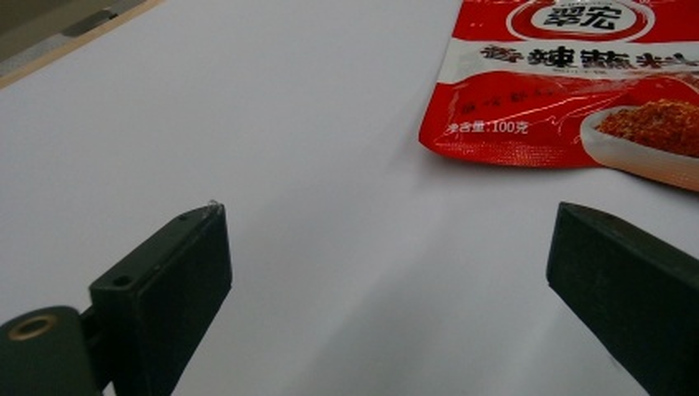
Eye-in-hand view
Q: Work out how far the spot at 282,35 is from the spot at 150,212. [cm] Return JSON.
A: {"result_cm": 17.9}
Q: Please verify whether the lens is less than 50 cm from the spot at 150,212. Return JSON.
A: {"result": true}
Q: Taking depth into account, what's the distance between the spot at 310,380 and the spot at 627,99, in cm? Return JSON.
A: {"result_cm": 18.2}
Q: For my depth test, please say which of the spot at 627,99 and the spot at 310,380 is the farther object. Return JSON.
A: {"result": "spot at 627,99"}
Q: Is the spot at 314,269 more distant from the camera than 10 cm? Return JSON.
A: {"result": true}
